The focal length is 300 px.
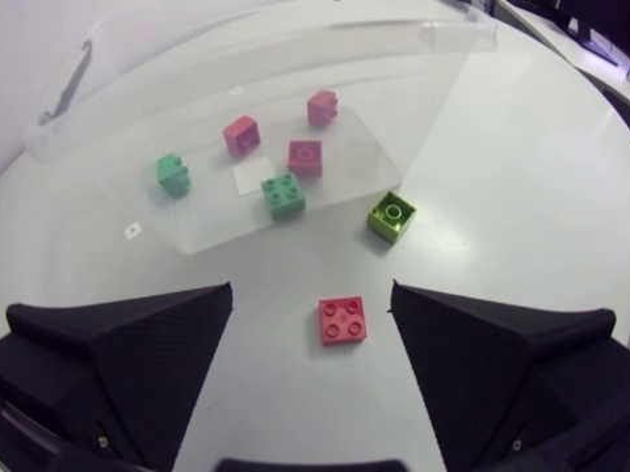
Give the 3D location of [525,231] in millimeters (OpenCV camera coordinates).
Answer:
(222, -1, 258)

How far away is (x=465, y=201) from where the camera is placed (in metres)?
0.28

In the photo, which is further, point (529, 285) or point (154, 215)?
point (529, 285)

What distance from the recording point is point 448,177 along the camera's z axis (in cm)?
29.0

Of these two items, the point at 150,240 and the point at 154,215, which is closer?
the point at 154,215

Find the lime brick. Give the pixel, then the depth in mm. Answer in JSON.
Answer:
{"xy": [391, 215], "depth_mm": 255}

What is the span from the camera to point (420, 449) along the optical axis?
174mm

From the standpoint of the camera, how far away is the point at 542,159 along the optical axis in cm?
30.7

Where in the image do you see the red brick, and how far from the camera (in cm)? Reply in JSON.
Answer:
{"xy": [344, 321], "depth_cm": 20.6}

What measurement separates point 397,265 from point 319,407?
13.2cm

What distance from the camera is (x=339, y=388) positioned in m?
0.20

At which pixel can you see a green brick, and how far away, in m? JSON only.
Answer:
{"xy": [284, 193], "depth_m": 0.229}

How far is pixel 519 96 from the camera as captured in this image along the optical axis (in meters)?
0.38

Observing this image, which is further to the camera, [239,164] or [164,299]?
[239,164]

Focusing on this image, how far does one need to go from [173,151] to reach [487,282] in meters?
0.27

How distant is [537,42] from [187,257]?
3.235 ft

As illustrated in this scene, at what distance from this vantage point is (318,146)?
19.7 cm

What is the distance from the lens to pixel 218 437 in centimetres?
18.1

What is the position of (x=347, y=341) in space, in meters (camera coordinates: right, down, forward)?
(0.024, 0.079, 0.210)

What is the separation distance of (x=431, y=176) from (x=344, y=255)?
13.0cm
